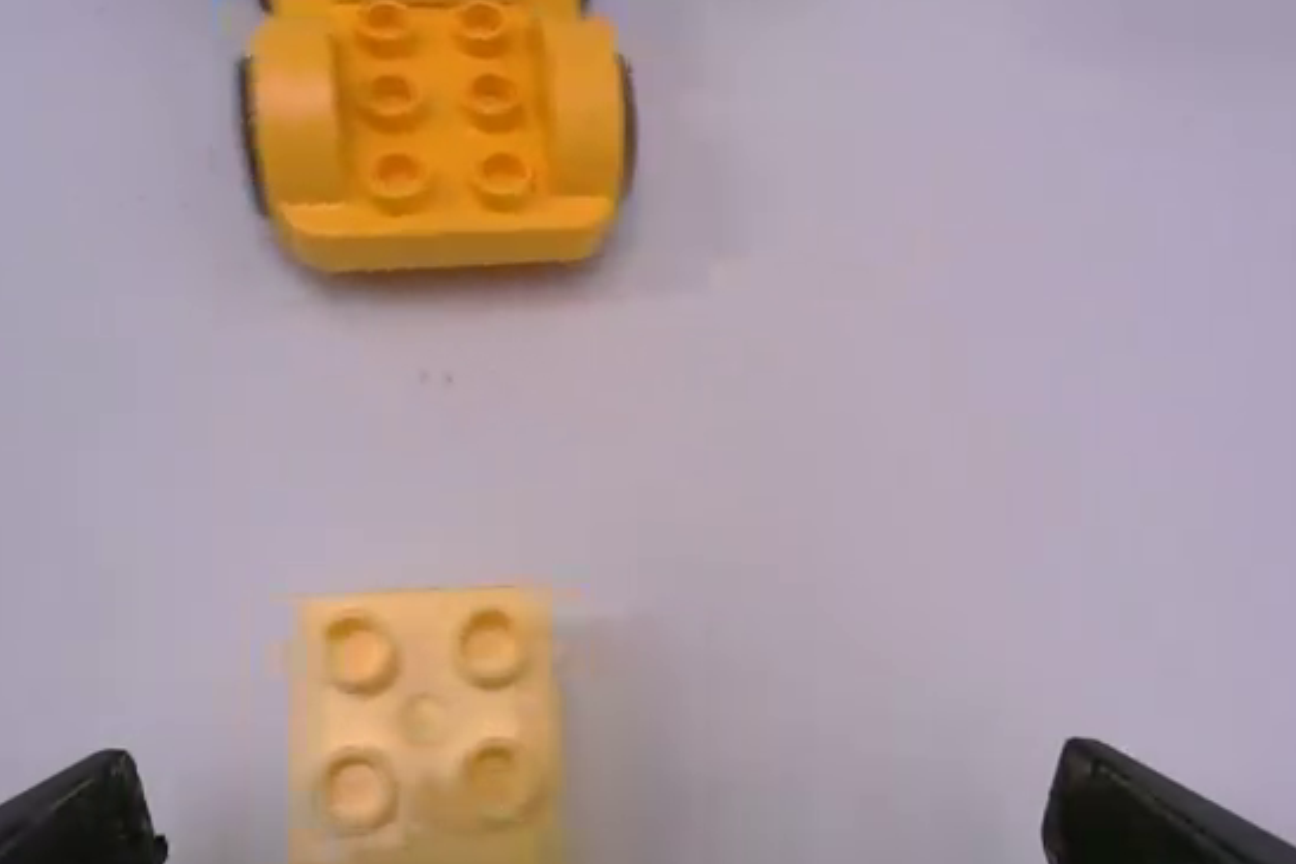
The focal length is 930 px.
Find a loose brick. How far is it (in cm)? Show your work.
Position in the image: (423, 782)
Edges: (292, 794), (561, 787)
Size in the image = sqrt((561 - 292)**2 + (794 - 787)**2) = 269 px
True size ~ 3.1 cm
Distance from the camera = focal length * true size / size in the image = 930 * 3.1 / 269 = 10.7 cm
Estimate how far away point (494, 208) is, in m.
0.142
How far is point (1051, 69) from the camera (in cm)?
20.0
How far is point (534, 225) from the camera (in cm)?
14.3
